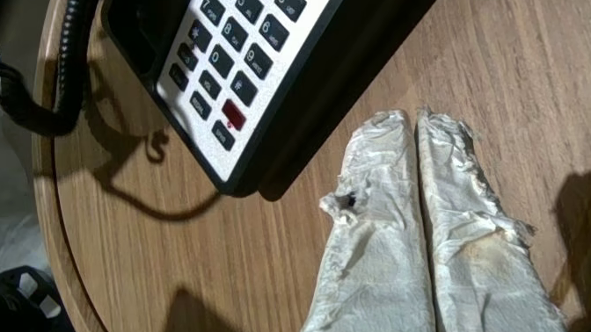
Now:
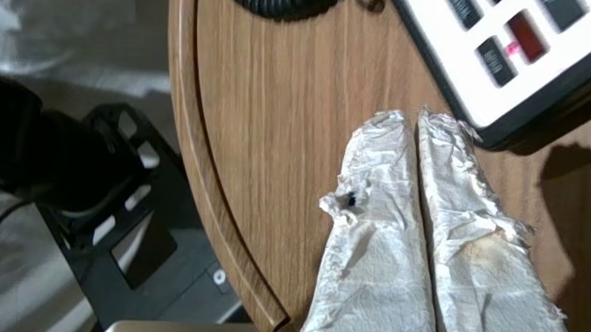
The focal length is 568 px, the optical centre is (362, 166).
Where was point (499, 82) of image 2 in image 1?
[228, 149]
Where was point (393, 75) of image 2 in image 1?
[189, 168]
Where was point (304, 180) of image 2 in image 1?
[144, 266]
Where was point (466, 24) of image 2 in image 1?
[204, 116]
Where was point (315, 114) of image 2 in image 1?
[145, 212]
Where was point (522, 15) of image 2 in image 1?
[228, 102]
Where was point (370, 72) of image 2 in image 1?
[175, 170]
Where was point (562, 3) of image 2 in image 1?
[245, 90]
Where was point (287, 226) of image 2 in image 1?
[137, 308]
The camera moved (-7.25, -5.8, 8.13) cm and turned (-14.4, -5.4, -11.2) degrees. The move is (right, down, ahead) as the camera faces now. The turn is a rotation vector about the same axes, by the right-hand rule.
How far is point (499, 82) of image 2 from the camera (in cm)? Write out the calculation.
In image 1: (228, 149)
Lens distortion: small
Without the rotation = (228, 149) rotated by (14.4, 5.4, 11.2) degrees = (299, -17)
Parallax in x = 299 - 499 = -200 px
Pixels from centre = 299 - 362 = -63 px
Depth = (focal length * move right - pixels from centre * move ahead) / parallax = (568 * (-7.25) - (-63) * 8.13) / (-200) = (-4118 - (-512.19)) / (-200) = -3605.81 / (-200) = 18.0 cm
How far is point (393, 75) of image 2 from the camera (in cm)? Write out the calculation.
In image 1: (189, 168)
Lens distortion: small
Without the rotation = (189, 168) rotated by (14.4, 5.4, 11.2) degrees = (258, -5)
Parallax in x = 258 - 393 = -135 px
Pixels from centre = 258 - 362 = -104 px
Depth = (focal length * move right - pixels from centre * move ahead) / parallax = (568 * (-7.25) - (-104) * 8.13) / (-135) = (-4118 - (-845.52)) / (-135) = -3272.48 / (-135) = 24.2 cm
